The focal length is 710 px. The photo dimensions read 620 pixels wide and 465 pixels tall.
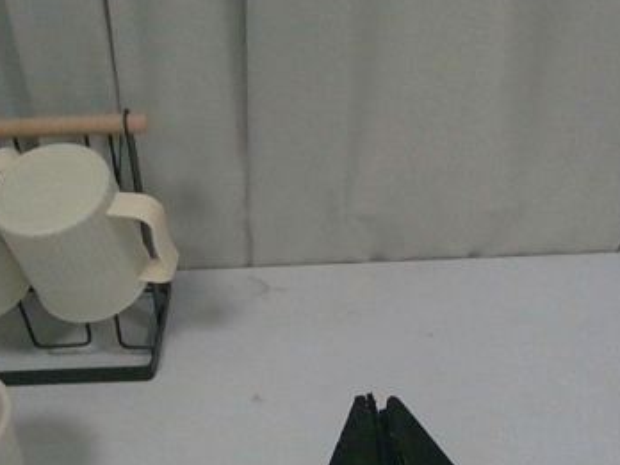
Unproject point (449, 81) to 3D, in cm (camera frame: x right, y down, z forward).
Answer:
(10.5, -11.3, 53.7)

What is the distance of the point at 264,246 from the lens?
628mm

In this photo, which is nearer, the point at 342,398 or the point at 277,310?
the point at 342,398

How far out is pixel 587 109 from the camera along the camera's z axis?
55.3cm

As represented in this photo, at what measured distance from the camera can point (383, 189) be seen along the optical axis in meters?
0.594

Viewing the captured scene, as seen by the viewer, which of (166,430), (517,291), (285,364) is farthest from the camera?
(517,291)

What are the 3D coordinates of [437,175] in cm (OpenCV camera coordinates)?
(10.4, -4.7, 58.8)

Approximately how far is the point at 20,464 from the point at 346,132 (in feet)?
1.079

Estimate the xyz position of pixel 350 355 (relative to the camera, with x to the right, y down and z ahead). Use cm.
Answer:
(3.0, 9.3, 53.6)

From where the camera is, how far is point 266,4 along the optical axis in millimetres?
490

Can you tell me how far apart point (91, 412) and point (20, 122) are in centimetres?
20.5

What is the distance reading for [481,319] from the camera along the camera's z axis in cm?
57.4

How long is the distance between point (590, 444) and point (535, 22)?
0.964ft

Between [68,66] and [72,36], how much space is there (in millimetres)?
23

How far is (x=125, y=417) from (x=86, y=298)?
87 mm

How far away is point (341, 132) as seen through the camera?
1.820ft

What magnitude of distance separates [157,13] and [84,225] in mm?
170

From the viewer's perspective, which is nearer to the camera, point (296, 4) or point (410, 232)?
point (296, 4)

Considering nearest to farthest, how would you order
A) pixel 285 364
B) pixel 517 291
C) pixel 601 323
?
1. pixel 285 364
2. pixel 601 323
3. pixel 517 291

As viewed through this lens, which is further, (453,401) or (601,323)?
(601,323)

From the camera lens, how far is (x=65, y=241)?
0.414 metres

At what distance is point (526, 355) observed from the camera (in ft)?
1.757

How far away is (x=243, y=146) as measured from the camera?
1.841 feet
